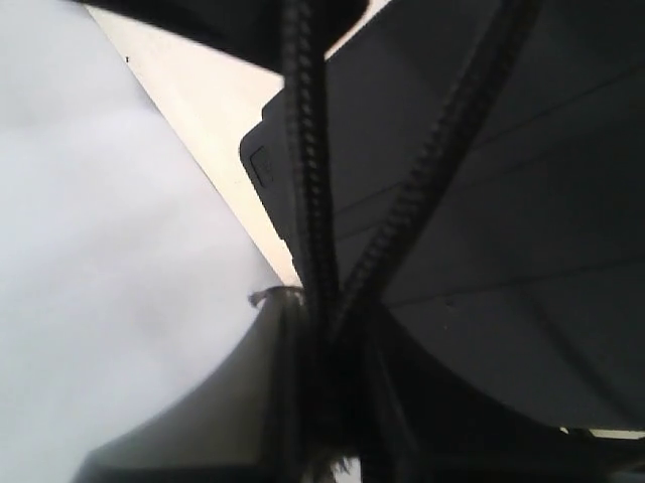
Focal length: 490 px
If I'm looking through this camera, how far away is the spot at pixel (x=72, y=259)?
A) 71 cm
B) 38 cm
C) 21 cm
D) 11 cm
B
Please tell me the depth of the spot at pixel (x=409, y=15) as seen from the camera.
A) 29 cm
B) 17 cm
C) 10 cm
B
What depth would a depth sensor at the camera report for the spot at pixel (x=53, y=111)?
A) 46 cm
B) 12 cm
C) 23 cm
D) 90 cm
A
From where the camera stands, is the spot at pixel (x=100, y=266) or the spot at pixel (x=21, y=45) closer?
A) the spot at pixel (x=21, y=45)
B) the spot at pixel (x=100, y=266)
B
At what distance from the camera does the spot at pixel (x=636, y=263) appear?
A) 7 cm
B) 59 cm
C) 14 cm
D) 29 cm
C
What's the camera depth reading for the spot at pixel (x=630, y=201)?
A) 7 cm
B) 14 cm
B
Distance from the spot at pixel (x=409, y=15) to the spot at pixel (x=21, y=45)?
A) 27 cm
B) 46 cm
B
